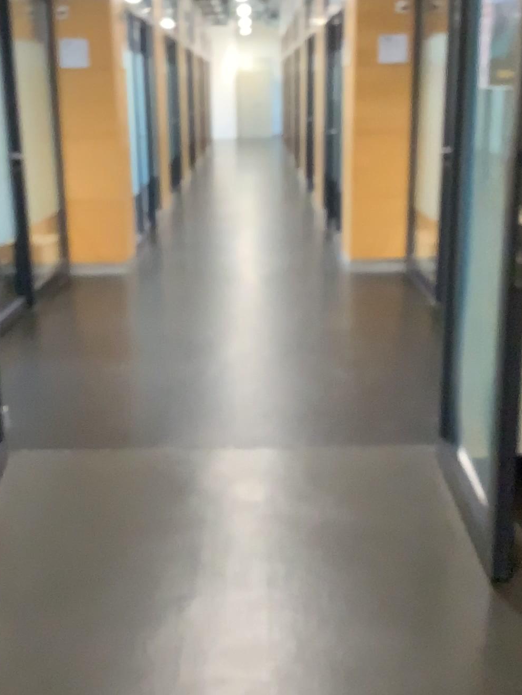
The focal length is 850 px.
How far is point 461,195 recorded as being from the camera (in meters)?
3.00

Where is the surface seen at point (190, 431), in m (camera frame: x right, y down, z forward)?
(-0.30, 0.36, 3.66)

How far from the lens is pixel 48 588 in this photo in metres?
2.53

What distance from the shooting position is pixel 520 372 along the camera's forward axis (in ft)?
7.93

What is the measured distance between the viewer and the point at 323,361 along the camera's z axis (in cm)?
453

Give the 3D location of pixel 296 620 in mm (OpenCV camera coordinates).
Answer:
(97, 749, 2383)

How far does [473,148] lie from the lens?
9.18 feet

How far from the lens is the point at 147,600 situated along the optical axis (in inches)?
97.6

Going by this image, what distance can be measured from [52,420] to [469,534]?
1.91 m

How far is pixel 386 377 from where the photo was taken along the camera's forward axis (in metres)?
4.30

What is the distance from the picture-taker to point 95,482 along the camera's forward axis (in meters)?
3.19

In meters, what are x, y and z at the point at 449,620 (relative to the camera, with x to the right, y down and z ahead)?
(0.52, 0.75, 2.38)

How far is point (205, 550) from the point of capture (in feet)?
9.01
